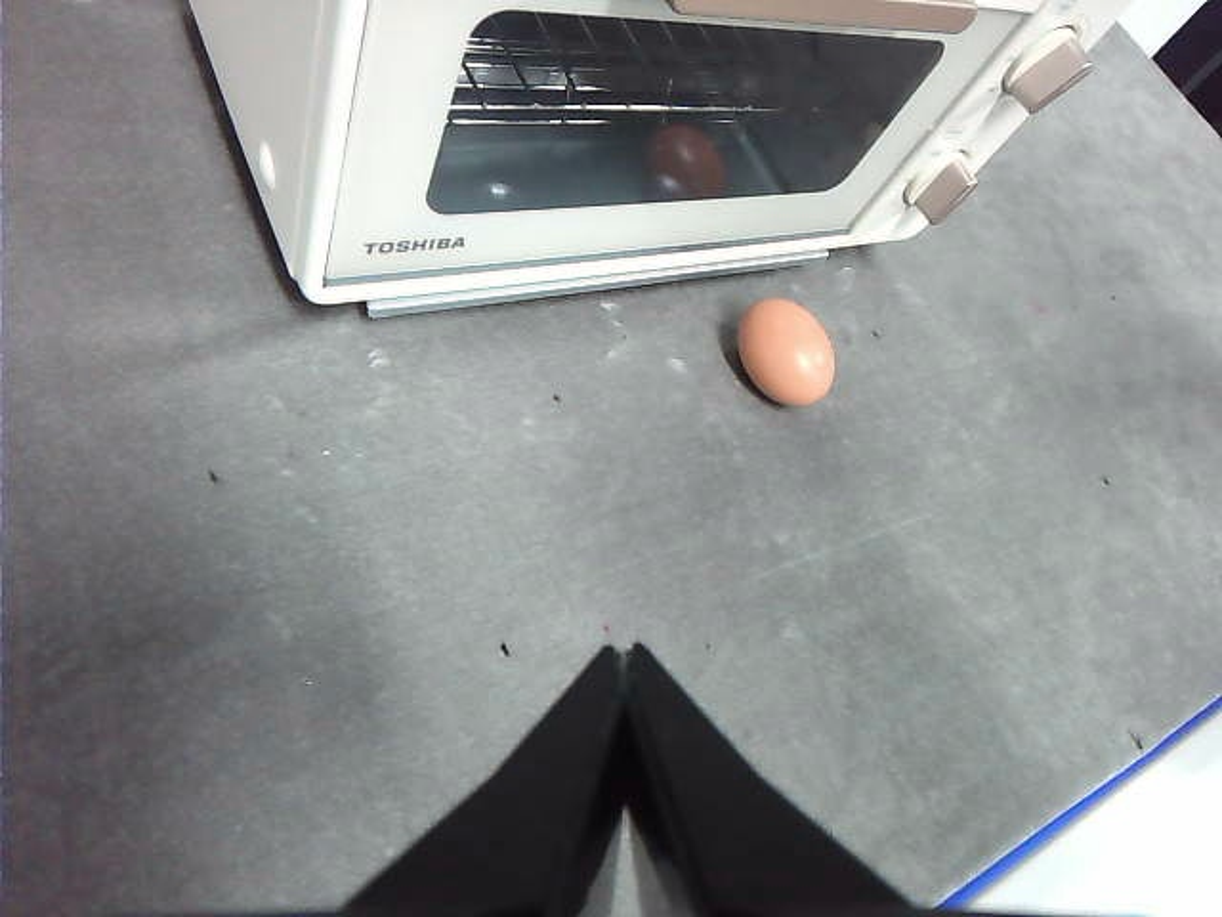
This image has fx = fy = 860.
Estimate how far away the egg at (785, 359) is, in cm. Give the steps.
Actual span ~ 5.4 cm
Edge pixels: (785, 300), (785, 404)
Span in the image = 404 - 300 = 104 px
Depth = focal length * actual span / span in the image = 860 * 5.4 / 104 = 44.7 cm
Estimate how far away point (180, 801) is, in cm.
26.6
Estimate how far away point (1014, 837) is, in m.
0.37
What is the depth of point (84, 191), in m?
0.36
